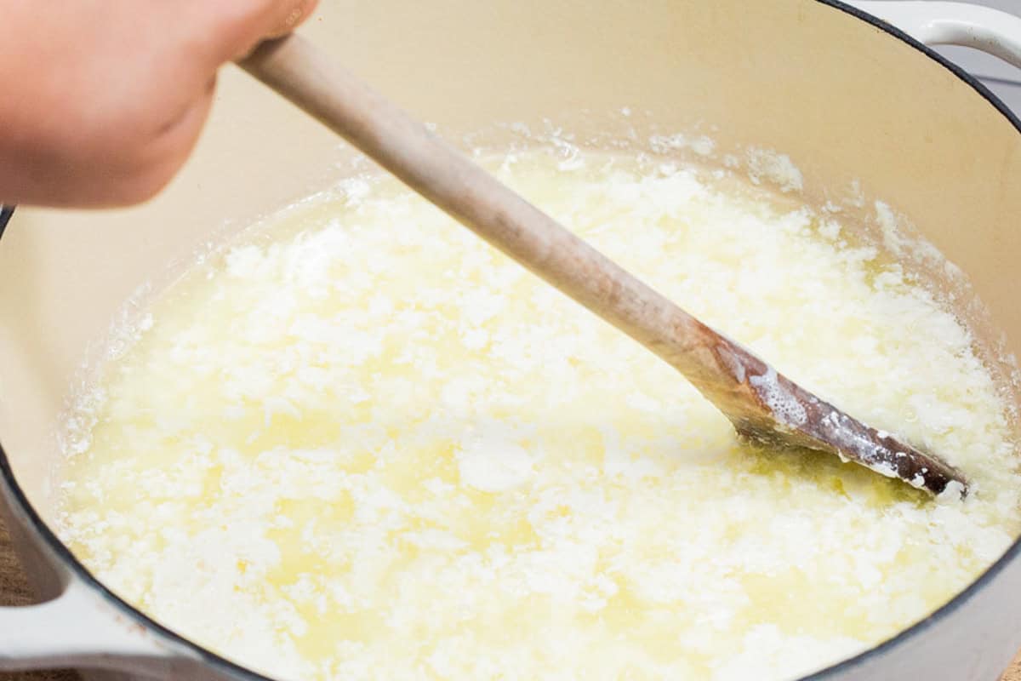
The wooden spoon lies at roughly 45.5 cm from the camera.
